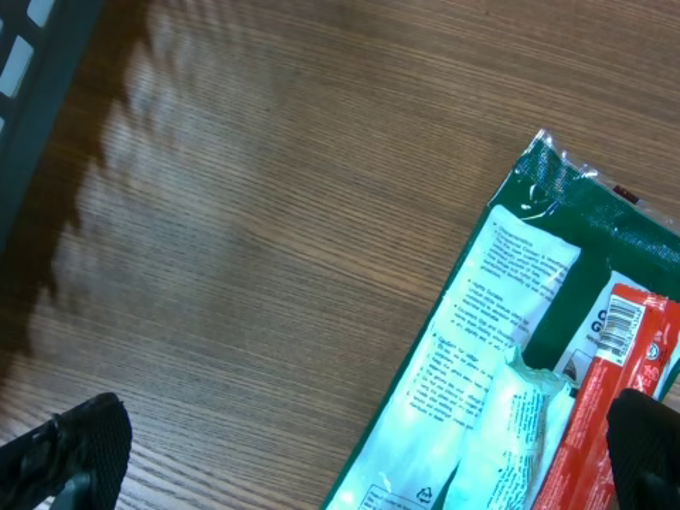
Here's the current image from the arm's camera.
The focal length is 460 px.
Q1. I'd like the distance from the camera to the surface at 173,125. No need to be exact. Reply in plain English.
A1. Around 27 centimeters.

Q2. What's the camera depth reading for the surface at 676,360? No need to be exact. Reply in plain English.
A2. Estimated at 23 centimeters.

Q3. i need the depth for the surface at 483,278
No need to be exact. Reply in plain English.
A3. 23 centimeters from the camera.

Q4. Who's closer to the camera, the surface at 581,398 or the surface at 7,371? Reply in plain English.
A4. Should be the surface at 581,398.

